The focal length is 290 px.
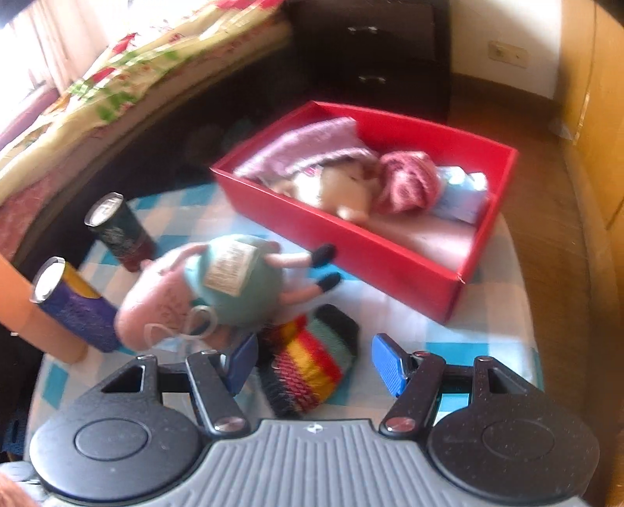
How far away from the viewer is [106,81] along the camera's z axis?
40.5 cm

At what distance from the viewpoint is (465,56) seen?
0.812 meters

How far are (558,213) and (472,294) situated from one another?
24.22 inches

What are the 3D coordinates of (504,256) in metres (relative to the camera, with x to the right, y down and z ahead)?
(0.179, -0.014, 0.235)

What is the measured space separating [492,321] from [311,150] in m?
0.227

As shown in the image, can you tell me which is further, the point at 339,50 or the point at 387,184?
the point at 339,50

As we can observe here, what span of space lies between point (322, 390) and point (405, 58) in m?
0.922

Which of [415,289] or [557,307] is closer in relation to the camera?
[415,289]

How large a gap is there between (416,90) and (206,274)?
0.900m

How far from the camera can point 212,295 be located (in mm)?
199

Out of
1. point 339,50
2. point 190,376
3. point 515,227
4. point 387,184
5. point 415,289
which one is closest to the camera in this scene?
point 190,376

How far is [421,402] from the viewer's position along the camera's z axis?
6.3 cm

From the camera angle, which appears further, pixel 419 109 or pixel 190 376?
pixel 419 109

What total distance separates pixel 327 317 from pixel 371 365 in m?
0.052

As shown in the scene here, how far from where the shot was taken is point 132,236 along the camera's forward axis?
28.4cm

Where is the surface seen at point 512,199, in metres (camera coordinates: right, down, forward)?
(0.497, -0.181, 0.597)

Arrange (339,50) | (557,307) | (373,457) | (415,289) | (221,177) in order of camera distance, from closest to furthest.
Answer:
(373,457), (415,289), (221,177), (557,307), (339,50)

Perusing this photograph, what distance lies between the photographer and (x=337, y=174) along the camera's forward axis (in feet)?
0.748

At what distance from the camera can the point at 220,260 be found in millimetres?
198

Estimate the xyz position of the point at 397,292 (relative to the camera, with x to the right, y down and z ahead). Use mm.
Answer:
(64, 17, 221)

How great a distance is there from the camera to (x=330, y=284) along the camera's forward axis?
0.232 metres

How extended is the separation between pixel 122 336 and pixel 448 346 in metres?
0.261

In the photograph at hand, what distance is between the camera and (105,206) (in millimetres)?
263
